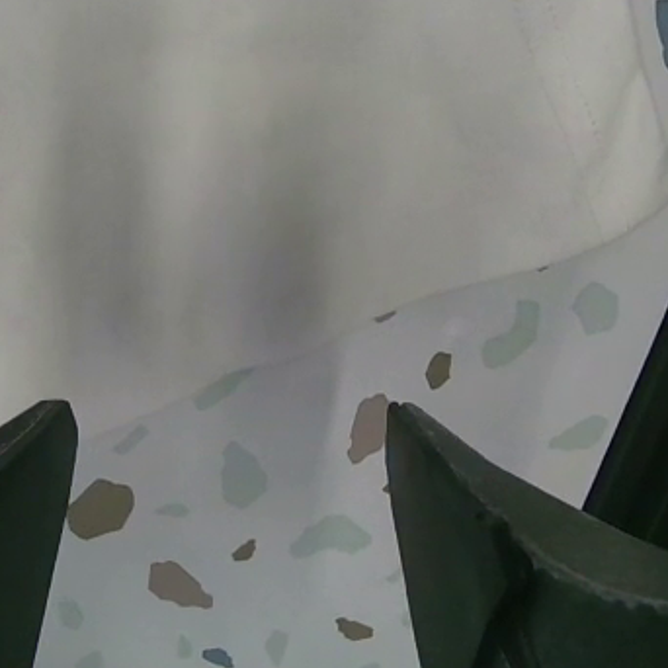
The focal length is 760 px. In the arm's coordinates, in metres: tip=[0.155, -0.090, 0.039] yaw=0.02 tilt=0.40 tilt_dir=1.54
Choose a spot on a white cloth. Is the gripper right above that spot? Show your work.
White cloth: at (94, 112)
Going straight down, the gripper lands at: (230, 334)
Gap right in the picture ≈ -0.027 m
Gap up in the picture ≈ 0.052 m
Picture right, in the arm's axes = (cos(yaw), sin(yaw)) = (cos(0.02), sin(0.02)) = (1.000, 0.020)
Picture up, in the arm's axes = (-sin(yaw), cos(yaw)) = (-0.020, 1.000)
Move = gap right × picture right + gap up × picture up = -0.027 × (1.000, 0.020) + 0.052 × (-0.020, 1.000) = (-0.028, 0.051) m
Goal = tip + move = (0.155, -0.090) + (-0.028, 0.051) = (0.127, -0.039) m
Length of the move = √((-0.028)² + 0.051²) = 0.058 m
Lined up (within 0.02 m)? 0.058 ≥ 0.02, so no
